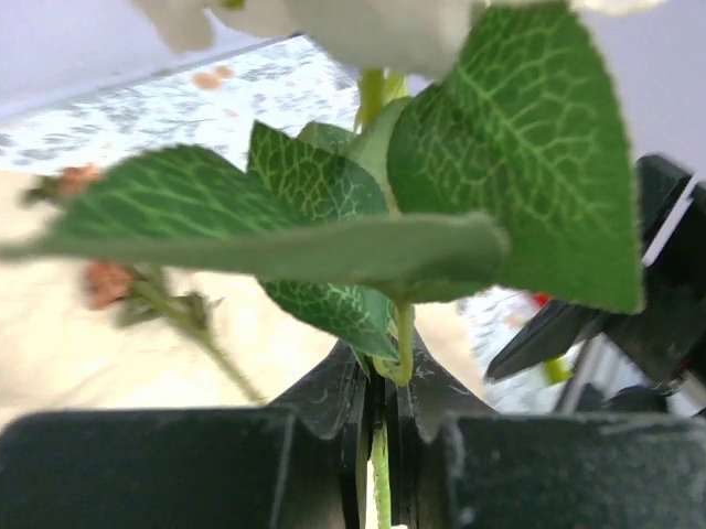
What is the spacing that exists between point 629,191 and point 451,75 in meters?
0.030

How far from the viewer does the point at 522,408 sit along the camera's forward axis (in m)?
0.590

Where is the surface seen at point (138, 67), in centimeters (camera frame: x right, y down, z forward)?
(-28.6, -26.3, 65.8)

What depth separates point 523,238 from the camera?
0.214ft

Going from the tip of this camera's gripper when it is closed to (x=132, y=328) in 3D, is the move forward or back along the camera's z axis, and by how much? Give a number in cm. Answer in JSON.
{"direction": "forward", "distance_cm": 32.6}

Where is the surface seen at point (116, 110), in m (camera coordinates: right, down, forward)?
(-0.297, -0.194, 0.622)

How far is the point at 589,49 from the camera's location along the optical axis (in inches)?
2.21

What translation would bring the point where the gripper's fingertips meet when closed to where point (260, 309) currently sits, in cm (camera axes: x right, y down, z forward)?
(-11.1, 2.9, 38.8)

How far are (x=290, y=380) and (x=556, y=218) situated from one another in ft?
1.541

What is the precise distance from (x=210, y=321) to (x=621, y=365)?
59.2 cm

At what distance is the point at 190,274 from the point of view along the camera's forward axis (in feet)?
1.738

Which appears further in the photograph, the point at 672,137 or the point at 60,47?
the point at 672,137

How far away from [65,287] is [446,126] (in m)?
0.500

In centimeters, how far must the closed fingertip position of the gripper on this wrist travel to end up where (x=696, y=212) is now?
16.0

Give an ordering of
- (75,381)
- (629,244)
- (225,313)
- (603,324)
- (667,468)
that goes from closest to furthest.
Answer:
(667,468) < (629,244) < (603,324) < (75,381) < (225,313)

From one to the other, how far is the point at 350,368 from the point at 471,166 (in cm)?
5.0

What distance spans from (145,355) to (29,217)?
18.9 centimetres

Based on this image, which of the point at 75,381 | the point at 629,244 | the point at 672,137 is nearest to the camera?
the point at 629,244

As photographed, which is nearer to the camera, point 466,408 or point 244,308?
point 466,408

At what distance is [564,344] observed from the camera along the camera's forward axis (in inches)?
8.82

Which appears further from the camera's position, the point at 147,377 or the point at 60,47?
the point at 60,47

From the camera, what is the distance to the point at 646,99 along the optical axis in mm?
614

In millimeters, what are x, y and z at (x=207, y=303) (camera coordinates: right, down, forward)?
(-153, 42, 516)

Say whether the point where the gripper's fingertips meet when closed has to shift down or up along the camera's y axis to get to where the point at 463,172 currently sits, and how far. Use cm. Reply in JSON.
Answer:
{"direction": "up", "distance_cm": 3.4}

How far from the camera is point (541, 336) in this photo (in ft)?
0.684

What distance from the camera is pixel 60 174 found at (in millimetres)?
518

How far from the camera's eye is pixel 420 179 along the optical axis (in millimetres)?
77
